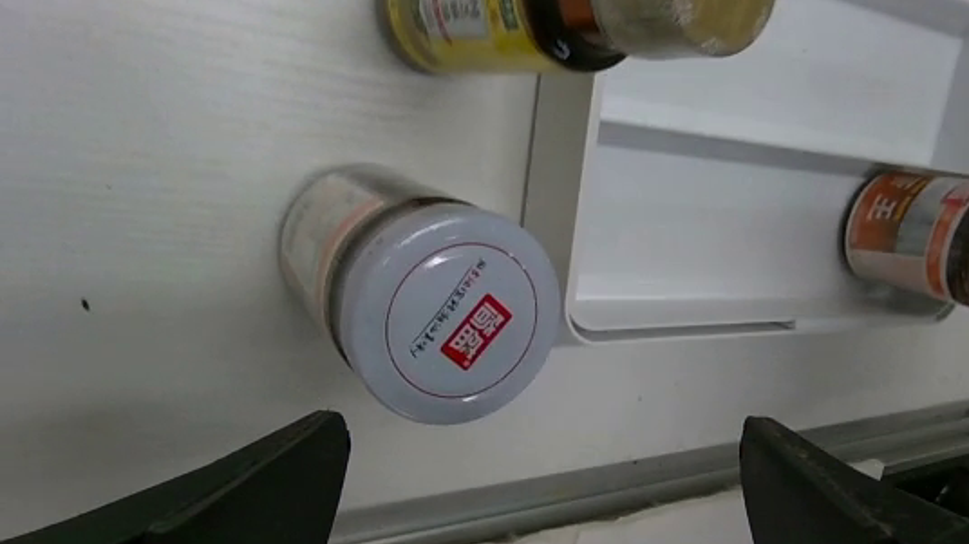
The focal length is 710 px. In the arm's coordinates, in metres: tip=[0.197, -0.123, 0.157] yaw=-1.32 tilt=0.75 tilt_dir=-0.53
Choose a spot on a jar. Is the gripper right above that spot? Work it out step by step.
Jar: at (443, 317)
Spot straight below the gripper: (440, 352)
Error right in the picture ~ 0.002 m
Error up in the picture ~ 0.010 m
Picture right, in the arm's axes = (cos(yaw), sin(yaw)) = (cos(-1.32), sin(-1.32)) = (0.248, -0.969)
Picture up, in the arm's axes = (-sin(yaw), cos(yaw)) = (0.969, 0.248)
Move = error right * picture right + error up * picture up = 0.002 * (0.248, -0.969) + 0.010 * (0.969, 0.248) = (0.010, 0.001) m
Goal = tip + move = (0.197, -0.123) + (0.010, 0.001) = (0.207, -0.122) m
Distance to move = sqrt(0.010**2 + 0.001**2) = 0.010 m
Lined up (within 0.02 m)? 0.010 < 0.02, so yes
